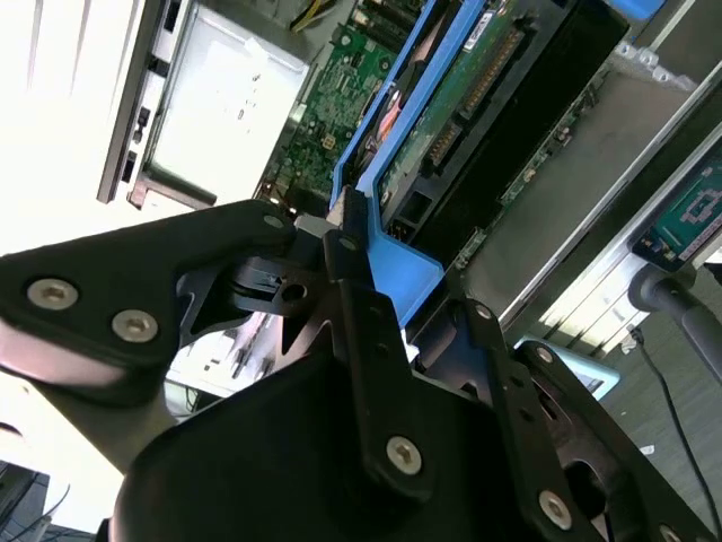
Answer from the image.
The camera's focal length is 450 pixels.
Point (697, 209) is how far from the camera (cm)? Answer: 50.3
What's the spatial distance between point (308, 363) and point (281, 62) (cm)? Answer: 26.3
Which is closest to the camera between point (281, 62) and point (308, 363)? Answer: point (308, 363)
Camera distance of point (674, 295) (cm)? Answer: 54.2
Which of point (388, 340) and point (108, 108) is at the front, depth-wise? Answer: point (388, 340)
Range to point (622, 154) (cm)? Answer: 34.3
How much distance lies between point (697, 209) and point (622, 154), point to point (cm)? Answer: 24.3
